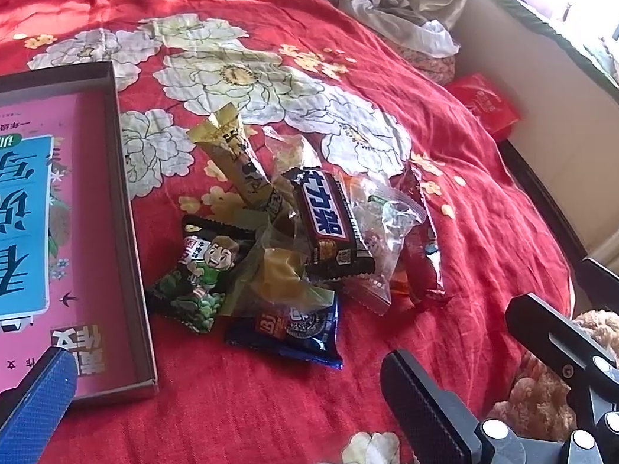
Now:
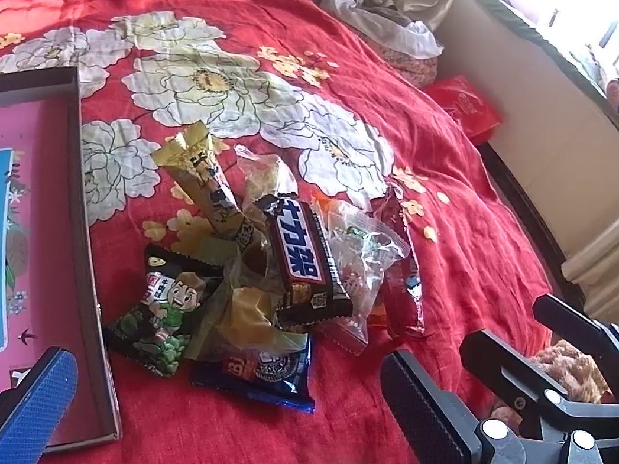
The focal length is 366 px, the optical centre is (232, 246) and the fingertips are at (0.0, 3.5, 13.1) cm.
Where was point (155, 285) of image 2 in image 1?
[193, 247]
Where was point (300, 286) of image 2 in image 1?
[326, 243]
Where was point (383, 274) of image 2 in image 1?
[403, 240]
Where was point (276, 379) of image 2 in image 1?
[306, 336]
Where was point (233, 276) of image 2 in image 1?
[265, 240]
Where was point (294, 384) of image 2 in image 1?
[323, 341]
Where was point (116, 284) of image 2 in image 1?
[155, 251]
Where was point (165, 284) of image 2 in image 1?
[202, 245]
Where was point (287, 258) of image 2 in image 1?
[314, 219]
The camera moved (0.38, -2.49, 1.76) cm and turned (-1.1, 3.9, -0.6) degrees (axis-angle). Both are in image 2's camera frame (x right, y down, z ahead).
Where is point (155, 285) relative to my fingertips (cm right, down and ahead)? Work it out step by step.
In image 1: (193, 247)
Lens distortion: small
Corrected for the turn = (193, 247) rotated by (1.1, -3.9, 0.6) degrees = (168, 239)
Shift in y = 239 − 285 = -46 px
Pixels from centre = 239 − 246 = -7 px
Depth = (focal length × move down − pixels from centre × move ahead) ÷ shift = (366 × (-2.49) − (-7) × 1.76) ÷ (-46) = (-911.34 − (-12.32)) ÷ (-46) = -899.02 ÷ (-46) = 19.5 cm
Right of the camera ≈ -4.2 cm
Down from the camera ≈ 2.2 cm
From the fingertips = (right, down, depth) − fingertips = (-4.2, 2.2, 19.5) − (0.0, 3.5, 13.1) = (-4.2, -1.3, 6.4) cm
Between the fingers? no
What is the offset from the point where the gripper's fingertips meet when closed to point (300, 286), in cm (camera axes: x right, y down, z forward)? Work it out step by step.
In image 1: (326, 243)
Lens distortion: small
Corrected for the turn = (326, 243) rotated by (1.1, -3.9, 0.6) degrees = (300, 237)
Shift in y = 237 − 286 = -49 px
Pixels from centre = 237 − 246 = -9 px
Depth = (focal length × move down − pixels from centre × move ahead) ÷ shift = (366 × (-2.49) − (-9) × 1.76) ÷ (-49) = (-911.34 − (-15.84)) ÷ (-49) = -895.5 ÷ (-49) = 18.3 cm
Right of the camera = (x − centre x) × depth ÷ focal length = (300 − 232) × 18.3 ÷ 366 = 3.4 cm
Down from the camera = (y − centre y) × depth ÷ focal length = (286 − 246) × 18.3 ÷ 366 = 2.0 cm
From the fingertips = (right, down, depth) − fingertips = (3.4, 2.0, 18.3) − (0.0, 3.5, 13.1) = (3.4, -1.5, 5.2) cm
Between the fingers? no
